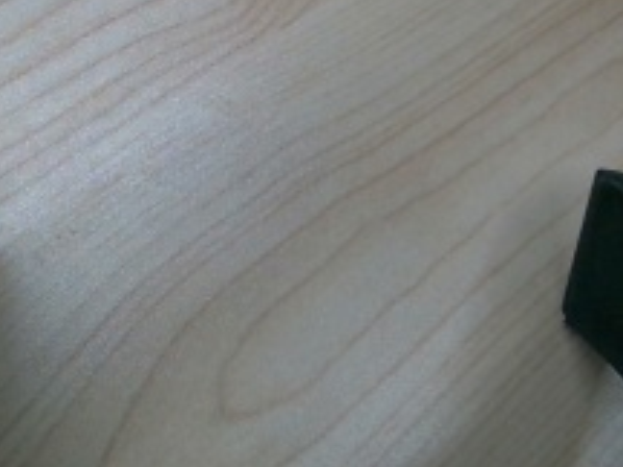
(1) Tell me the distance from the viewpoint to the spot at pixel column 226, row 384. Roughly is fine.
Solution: About 9 cm.
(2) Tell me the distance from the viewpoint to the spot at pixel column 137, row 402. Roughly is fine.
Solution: About 9 cm.
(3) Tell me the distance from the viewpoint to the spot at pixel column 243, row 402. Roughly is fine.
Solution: About 9 cm.
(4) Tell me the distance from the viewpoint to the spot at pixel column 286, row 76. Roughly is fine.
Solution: About 11 cm.
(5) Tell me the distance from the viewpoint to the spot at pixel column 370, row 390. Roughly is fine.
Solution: About 10 cm.
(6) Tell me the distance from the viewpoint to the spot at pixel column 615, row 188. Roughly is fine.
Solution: About 8 cm.
